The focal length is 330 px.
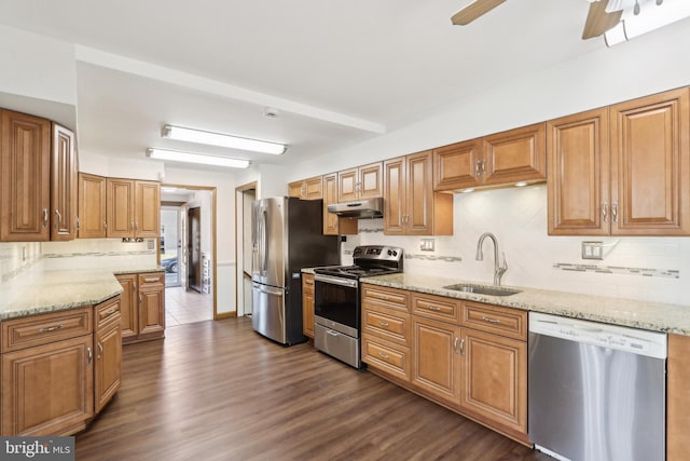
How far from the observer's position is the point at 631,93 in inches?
77.7

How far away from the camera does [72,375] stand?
2223 millimetres

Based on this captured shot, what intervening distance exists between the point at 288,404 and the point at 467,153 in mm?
2538

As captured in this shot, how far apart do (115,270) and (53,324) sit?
7.70 ft

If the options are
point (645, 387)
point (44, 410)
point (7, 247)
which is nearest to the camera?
point (645, 387)

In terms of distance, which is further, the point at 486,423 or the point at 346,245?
the point at 346,245

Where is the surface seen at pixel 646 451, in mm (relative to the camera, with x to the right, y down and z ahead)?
(1516, 1112, 1673)

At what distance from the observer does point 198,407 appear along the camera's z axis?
104 inches

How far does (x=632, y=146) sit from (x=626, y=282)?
2.88 ft

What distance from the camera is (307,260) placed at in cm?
429

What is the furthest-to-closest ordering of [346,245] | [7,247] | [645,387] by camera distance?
[346,245] > [7,247] > [645,387]

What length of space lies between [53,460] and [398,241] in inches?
126

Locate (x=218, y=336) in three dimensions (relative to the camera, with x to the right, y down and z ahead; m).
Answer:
(-1.71, 1.42, 4.48)

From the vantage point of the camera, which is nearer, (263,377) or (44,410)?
(44,410)

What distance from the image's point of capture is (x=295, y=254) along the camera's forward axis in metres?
4.18

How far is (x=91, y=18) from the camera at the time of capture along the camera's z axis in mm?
1729

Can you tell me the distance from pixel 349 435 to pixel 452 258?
179cm

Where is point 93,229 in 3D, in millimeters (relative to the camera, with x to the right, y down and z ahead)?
(-3191, -14, 4215)

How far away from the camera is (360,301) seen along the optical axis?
332 centimetres

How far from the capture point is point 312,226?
4.34 metres

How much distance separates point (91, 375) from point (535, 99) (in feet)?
12.1

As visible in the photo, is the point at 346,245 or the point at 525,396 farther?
the point at 346,245

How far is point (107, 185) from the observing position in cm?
436
